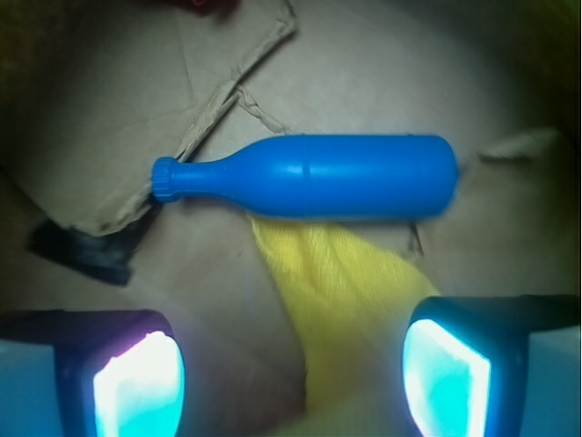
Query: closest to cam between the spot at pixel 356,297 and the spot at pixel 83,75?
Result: spot at pixel 356,297
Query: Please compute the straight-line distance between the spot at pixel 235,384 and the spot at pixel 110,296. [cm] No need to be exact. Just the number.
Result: 7
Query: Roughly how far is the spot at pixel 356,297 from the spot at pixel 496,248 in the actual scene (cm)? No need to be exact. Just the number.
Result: 7
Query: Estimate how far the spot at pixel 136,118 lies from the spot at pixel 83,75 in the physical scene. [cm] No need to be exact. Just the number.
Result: 4
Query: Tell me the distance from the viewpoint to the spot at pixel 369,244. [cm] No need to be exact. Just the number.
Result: 12
